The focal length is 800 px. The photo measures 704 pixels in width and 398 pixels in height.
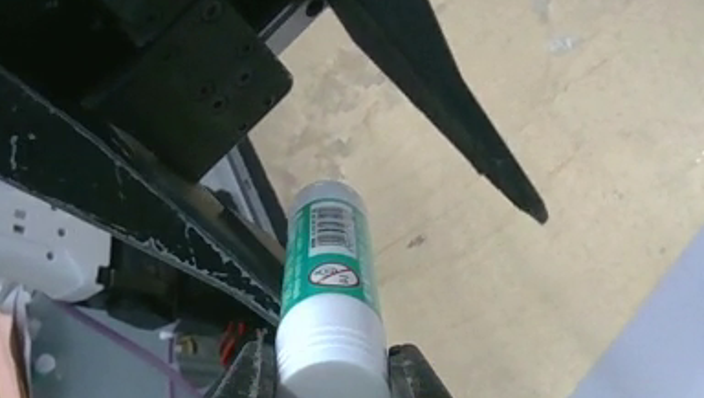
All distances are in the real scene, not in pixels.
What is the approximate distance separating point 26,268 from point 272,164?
0.784ft

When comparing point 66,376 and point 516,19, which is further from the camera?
point 66,376

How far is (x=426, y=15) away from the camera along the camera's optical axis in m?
0.170

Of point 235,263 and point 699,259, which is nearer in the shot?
point 235,263

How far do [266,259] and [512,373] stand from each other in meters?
0.316

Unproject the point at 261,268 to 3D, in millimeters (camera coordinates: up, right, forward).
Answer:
(-16, -21, 184)

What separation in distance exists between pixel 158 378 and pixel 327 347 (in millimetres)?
664

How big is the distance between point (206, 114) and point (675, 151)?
306mm

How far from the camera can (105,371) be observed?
2.702 feet

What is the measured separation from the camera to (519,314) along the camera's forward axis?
473 mm

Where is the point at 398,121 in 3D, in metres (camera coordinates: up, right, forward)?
(0.055, 0.034, 0.595)

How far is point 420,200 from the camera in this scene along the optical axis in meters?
0.558

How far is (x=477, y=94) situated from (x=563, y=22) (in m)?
0.072

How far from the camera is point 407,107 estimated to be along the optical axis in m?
0.589

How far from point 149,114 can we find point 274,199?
495mm

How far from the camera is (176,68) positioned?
18.9 centimetres

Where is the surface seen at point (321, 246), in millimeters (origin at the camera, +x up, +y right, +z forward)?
(-10, -6, 163)

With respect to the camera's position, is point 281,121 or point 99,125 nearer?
point 99,125

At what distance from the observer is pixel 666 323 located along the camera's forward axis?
15.98 inches

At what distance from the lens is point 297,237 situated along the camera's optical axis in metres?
0.173

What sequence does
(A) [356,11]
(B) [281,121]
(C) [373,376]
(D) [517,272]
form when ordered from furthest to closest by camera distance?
(B) [281,121], (D) [517,272], (A) [356,11], (C) [373,376]

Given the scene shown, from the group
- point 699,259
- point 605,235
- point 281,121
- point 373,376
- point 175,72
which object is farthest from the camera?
point 281,121

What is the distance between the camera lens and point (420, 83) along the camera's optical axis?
0.171 meters
